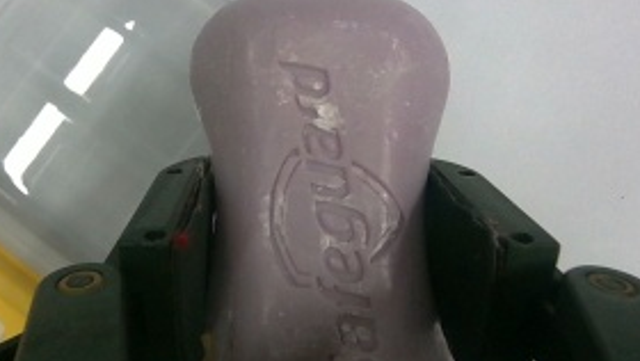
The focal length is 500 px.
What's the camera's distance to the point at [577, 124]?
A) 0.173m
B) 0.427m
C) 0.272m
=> A
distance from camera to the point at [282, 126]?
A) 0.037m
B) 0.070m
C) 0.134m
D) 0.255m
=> B
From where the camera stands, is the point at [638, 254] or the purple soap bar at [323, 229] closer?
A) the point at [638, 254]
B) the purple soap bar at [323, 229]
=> B
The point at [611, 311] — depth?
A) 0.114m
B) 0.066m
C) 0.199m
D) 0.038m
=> B
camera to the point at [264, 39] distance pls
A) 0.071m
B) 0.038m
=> A
